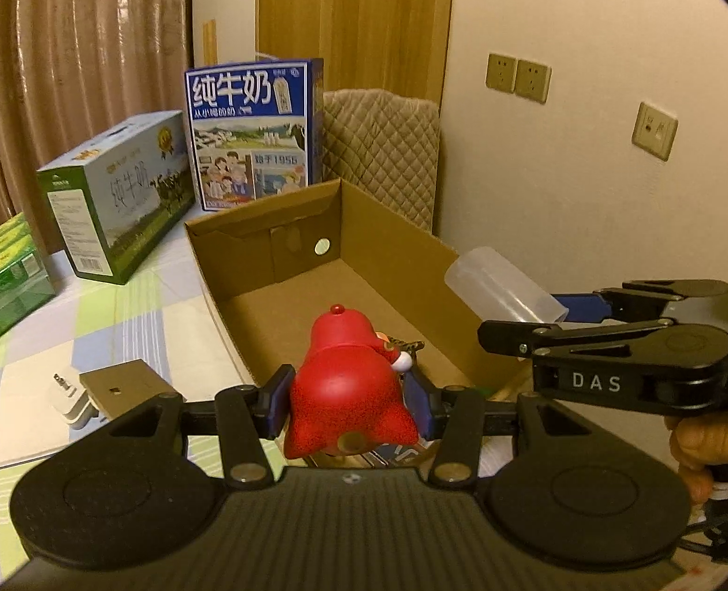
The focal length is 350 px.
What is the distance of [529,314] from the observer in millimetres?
181

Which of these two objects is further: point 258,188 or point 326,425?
point 258,188

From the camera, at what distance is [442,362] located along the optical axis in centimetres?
38.8

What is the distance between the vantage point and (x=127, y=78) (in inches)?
34.60

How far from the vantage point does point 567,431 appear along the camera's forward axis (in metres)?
0.075

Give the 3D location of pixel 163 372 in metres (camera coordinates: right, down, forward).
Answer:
(-0.229, 0.090, 0.347)

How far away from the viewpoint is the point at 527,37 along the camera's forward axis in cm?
54.7

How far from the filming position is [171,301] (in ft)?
1.421

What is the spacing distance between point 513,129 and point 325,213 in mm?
545

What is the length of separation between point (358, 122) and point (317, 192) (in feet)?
1.147

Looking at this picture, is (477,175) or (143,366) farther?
(477,175)

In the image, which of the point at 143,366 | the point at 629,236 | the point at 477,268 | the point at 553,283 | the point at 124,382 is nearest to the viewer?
the point at 477,268

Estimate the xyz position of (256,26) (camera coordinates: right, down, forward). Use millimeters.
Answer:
(-196, -500, 485)

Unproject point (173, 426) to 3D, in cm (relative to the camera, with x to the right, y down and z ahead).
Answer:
(-4.7, 3.3, 7.3)

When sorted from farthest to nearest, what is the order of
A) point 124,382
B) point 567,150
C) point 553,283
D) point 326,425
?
point 553,283 → point 567,150 → point 124,382 → point 326,425

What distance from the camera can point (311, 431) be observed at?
0.118 meters

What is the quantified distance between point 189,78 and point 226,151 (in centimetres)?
15.2

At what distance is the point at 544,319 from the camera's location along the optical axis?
17.8cm

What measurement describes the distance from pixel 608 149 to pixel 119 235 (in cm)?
87.9

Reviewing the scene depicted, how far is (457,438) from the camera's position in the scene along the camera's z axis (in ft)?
0.243

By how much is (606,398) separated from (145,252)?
0.606 metres

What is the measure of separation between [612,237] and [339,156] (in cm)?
60.2

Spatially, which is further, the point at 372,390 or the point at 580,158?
the point at 580,158
